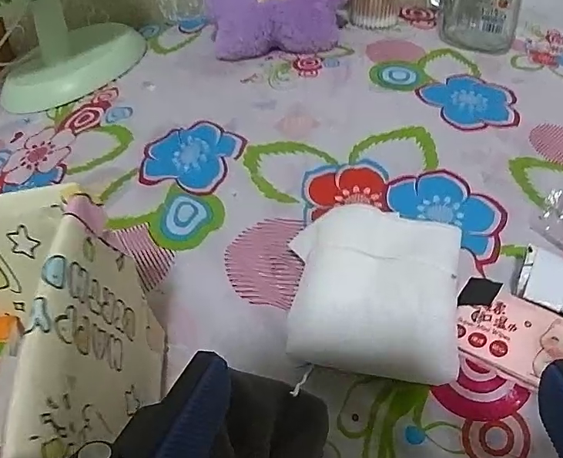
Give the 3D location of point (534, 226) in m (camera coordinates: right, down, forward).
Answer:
(0.146, -0.002, 0.248)

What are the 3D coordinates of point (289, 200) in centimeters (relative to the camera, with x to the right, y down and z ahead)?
(0.5, -1.6, 28.0)

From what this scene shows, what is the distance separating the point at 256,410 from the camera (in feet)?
0.504

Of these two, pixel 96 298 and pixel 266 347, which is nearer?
pixel 96 298

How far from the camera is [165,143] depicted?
343mm

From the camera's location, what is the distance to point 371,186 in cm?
28.5

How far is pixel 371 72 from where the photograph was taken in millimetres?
392

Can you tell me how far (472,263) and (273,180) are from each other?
0.132 m

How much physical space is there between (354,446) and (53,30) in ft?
1.535

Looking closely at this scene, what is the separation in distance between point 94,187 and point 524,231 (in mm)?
281

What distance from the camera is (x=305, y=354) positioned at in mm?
192

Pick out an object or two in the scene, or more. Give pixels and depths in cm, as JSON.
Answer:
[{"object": "grey pouch", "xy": [261, 435], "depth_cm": 15.0}, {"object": "white towel", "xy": [377, 304], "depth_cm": 19.5}]

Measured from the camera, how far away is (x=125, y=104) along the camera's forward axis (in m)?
0.395

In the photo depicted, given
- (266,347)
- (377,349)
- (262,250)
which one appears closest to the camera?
(377,349)

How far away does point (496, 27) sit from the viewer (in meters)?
0.389

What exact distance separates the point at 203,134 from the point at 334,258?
175 mm

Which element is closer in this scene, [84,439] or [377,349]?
[84,439]

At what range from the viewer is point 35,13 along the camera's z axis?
1.323 ft
